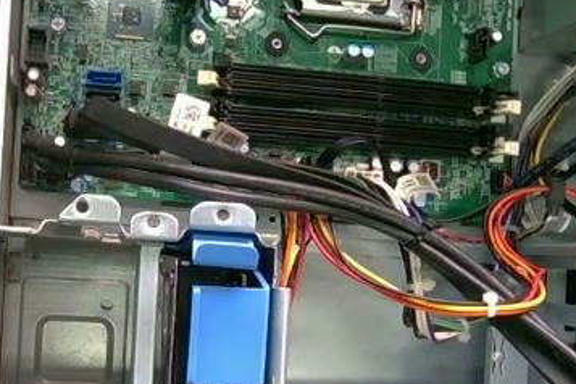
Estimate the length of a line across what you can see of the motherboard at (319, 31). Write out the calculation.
Physical size ≈ 24.6 cm
Edges: (25, 27), (514, 34)
Apparent size = sqrt((514 - 25)^2 + (34 - 27)^2) = 489 px
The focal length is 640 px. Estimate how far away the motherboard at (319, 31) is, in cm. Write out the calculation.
Distance from the camera = focal length * physical size / apparent size = 640 * 24.6 / 489 = 32.2 cm
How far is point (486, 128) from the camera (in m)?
0.31
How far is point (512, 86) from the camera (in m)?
0.34
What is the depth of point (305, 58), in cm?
31.5
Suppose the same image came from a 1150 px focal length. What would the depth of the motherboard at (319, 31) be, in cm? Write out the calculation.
Distance from the camera = focal length * physical size / apparent size = 1150 * 24.6 / 489 = 57.9 cm
